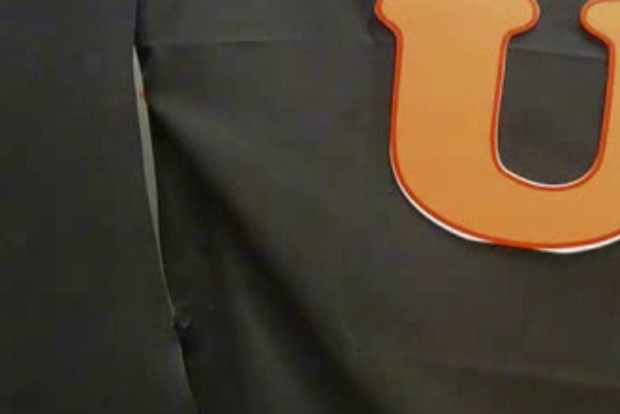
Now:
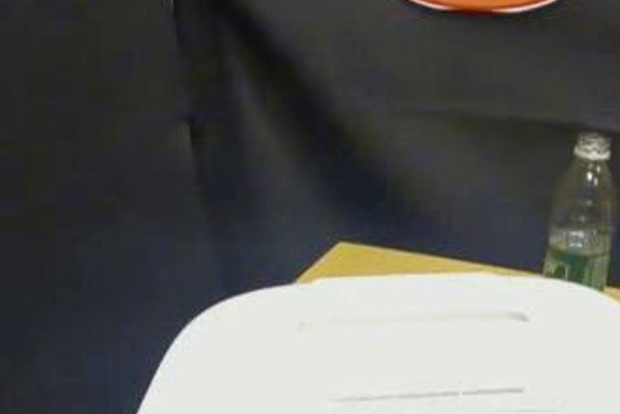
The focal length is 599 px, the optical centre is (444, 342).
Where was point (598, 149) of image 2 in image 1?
out of view
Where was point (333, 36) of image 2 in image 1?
[344, 259]
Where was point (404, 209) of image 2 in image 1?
out of view
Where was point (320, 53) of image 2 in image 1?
[329, 277]
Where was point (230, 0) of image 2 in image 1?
[221, 196]
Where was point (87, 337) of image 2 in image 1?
out of view
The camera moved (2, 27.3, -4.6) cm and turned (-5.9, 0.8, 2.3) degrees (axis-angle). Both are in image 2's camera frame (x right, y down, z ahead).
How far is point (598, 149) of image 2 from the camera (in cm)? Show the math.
Same point in image 1: out of view, so can't triangulate
Estimated depth ≈ 45.0 cm
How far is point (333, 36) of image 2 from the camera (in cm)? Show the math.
Same point in image 1: (344, 259)
Lens distortion: too large to triangulate
Estimated depth ≈ 64.7 cm
